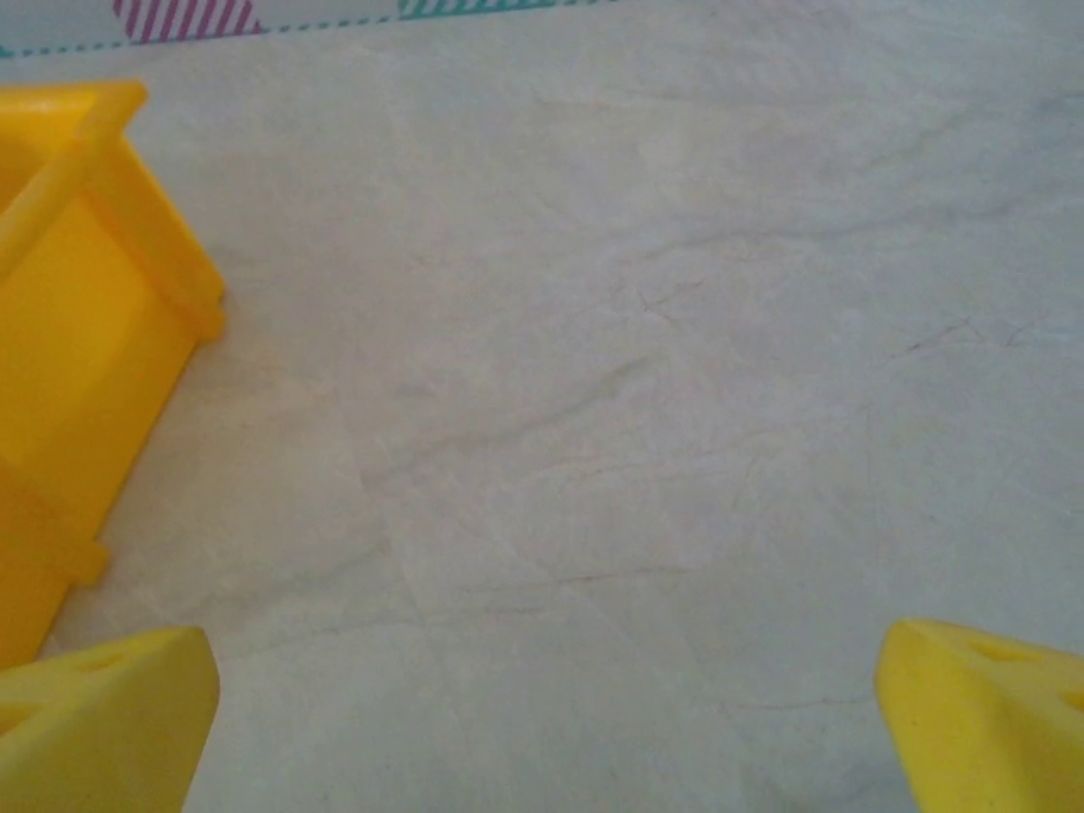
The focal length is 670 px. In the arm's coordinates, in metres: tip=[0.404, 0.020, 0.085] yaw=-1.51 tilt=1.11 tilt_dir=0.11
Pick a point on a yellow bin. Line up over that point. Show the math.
Yellow bin: pixel (110, 292)
Spot straight below the gripper: (573, 754)
Gap right in the image: about -0.127 m
Gap up in the image: about 0.115 m
Image right, in the arm's axes = (cos(yaw), sin(yaw)) = (cos(-1.51), sin(-1.51)) = (0.061, -0.998)
Image up, in the arm's axes = (-sin(yaw), cos(yaw)) = (0.998, 0.061)
Move = gap right * image right + gap up * image up = -0.127 * (0.061, -0.998) + 0.115 * (0.998, 0.061) = (0.107, 0.134) m
New position = tip + move = (0.404, 0.020) + (0.107, 0.134) = (0.511, 0.154) m
Length of the move = sqrt(0.107^2 + 0.134^2) = 0.171 m
Already lined up (within 0.02 m)? 0.171 >= 0.02, so no
